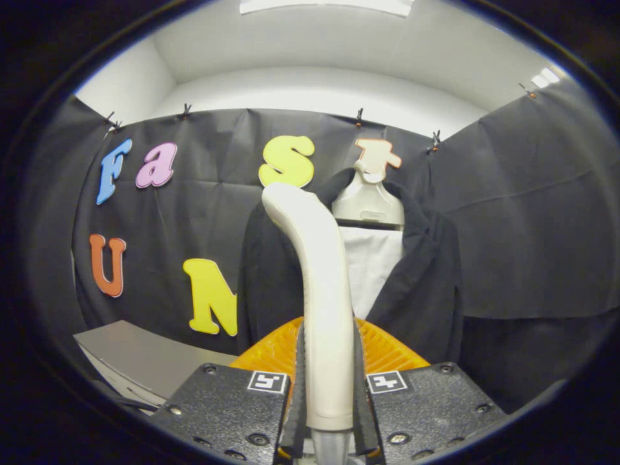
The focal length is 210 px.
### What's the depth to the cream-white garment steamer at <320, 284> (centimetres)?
Maybe 12 centimetres.

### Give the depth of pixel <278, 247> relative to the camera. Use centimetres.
Its depth is about 30 centimetres.

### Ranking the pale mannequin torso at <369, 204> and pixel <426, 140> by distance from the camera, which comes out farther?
The more distant is pixel <426, 140>.

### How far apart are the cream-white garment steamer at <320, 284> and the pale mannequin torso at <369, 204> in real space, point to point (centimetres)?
About 26 centimetres.

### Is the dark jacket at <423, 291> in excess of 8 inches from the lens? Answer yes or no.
Yes.

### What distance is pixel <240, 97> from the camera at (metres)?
0.70 metres or so.

